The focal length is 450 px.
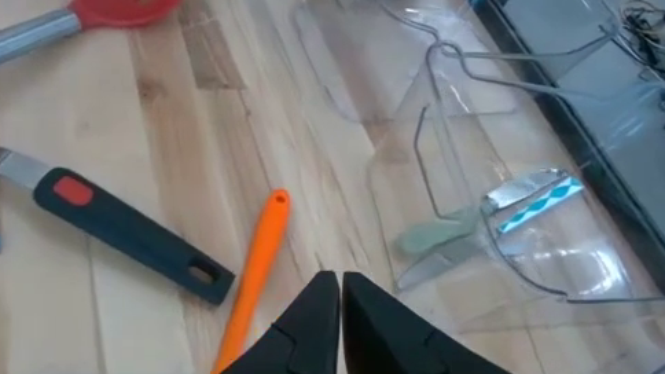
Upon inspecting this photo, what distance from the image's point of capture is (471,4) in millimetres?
557

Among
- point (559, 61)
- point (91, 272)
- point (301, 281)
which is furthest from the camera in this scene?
point (559, 61)

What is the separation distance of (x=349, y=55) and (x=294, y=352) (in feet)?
1.28

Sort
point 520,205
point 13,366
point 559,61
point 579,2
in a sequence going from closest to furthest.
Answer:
point 13,366 → point 520,205 → point 579,2 → point 559,61

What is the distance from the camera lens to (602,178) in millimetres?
450

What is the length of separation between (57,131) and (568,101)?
1.556 ft

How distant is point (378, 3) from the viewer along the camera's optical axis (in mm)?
491

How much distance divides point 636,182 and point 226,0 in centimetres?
41.9

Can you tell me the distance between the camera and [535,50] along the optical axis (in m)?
0.51

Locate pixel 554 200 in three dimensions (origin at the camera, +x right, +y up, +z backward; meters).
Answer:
(0.193, -0.012, -0.404)

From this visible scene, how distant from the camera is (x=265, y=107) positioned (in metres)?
0.35

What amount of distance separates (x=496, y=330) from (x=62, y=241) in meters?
0.29

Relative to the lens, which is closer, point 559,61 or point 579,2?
point 579,2

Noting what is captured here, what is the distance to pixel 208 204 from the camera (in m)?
0.29

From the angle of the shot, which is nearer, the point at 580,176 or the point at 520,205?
the point at 520,205

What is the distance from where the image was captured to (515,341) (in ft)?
1.05

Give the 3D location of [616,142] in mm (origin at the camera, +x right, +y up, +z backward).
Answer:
(277, 43, -459)

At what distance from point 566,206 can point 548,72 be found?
16.2cm

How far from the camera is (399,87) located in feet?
1.40

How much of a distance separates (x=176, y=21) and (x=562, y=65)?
0.38 metres

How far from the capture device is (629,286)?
0.39 m

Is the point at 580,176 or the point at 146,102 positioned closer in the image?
the point at 146,102

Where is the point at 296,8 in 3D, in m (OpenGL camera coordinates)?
(-0.036, 0.170, -0.435)
